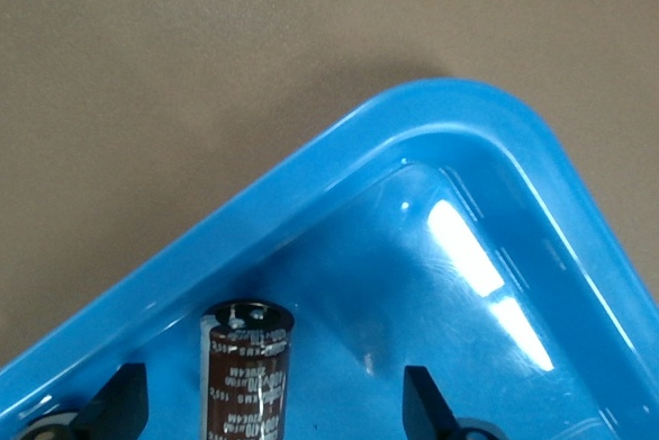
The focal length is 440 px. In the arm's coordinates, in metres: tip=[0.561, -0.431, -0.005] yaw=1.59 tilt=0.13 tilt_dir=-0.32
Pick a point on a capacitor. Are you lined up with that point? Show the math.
Capacitor: at (245, 382)
Where the gripper would land: (275, 389)
Error right in the image: about -0.006 m
Error up in the image: about 0.021 m
Image right, in the arm's axes = (cos(yaw), sin(yaw)) = (cos(1.59), sin(1.59)) = (-0.019, 1.000)
Image up, in the arm's axes = (-sin(yaw), cos(yaw)) = (-1.000, -0.019)
Move = error right * image right + error up * image up = -0.006 * (-0.019, 1.000) + 0.021 * (-1.000, -0.019) = (-0.021, -0.006) m
New position = tip + move = (0.561, -0.431) + (-0.021, -0.006) = (0.540, -0.437) m
Distance to move = sqrt((-0.021)^2 + (-0.006)^2) = 0.022 m
Lined up (within 0.02 m)? 0.022 >= 0.02, so no
